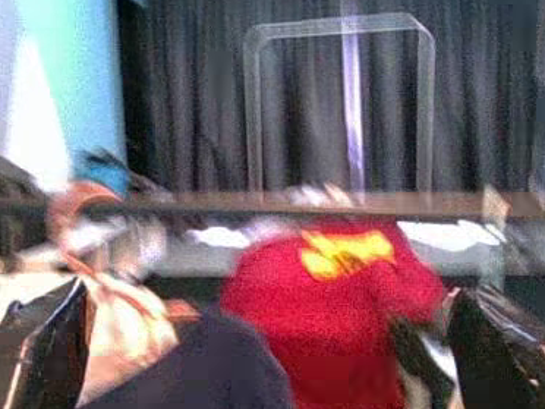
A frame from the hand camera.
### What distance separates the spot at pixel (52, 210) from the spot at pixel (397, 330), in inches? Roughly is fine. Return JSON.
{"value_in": 40}

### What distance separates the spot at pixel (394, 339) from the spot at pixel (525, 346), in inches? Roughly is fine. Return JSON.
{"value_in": 50}

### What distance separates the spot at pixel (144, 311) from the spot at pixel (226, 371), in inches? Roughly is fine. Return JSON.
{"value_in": 3}

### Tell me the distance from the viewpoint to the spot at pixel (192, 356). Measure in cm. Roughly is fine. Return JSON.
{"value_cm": 47}

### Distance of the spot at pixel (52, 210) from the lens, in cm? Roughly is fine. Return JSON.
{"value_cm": 42}

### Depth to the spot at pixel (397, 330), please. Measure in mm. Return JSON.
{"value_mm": 1290}

